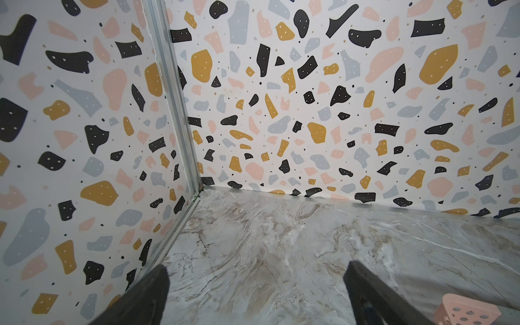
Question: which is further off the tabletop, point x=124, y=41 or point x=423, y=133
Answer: Point x=124, y=41 is higher.

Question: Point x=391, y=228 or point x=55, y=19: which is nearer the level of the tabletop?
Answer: It's point x=391, y=228.

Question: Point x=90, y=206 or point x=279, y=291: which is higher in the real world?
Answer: Point x=90, y=206 is higher.

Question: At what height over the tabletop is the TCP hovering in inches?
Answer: I'd estimate 10.5 inches.

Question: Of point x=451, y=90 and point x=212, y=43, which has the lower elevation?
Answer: Point x=451, y=90 is lower.

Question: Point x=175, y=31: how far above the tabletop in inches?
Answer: Its height is 15.2 inches.

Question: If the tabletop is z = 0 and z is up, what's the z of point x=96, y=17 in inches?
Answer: It's 15.7 inches up.

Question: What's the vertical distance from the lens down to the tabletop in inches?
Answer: It's 14.1 inches up.

